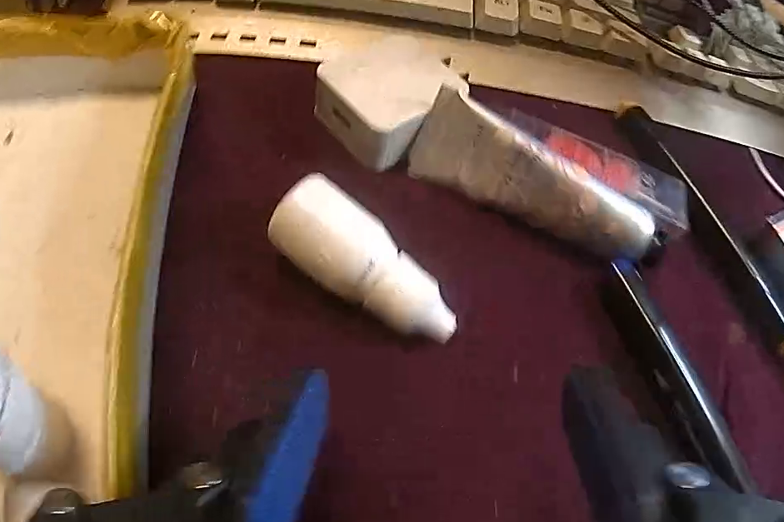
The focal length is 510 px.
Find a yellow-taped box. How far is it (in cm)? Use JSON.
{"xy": [20, 146], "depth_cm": 15.6}
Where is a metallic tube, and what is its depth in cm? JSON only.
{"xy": [529, 173], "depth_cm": 18.2}
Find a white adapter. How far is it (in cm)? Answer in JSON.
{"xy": [374, 106], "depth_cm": 18.1}
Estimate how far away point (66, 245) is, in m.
0.144
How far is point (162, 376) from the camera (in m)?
0.135
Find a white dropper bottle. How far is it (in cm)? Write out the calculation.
Location: (353, 252)
Opposite edges: (282, 199), (452, 335)
Size in the image = sqrt((452 - 282)^2 + (335 - 199)^2) = 218 px
Real size ≈ 6.7 cm
Distance from the camera = focal length * real size / size in the image = 510 * 6.7 / 218 = 15.7 cm
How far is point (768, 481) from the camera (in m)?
0.154
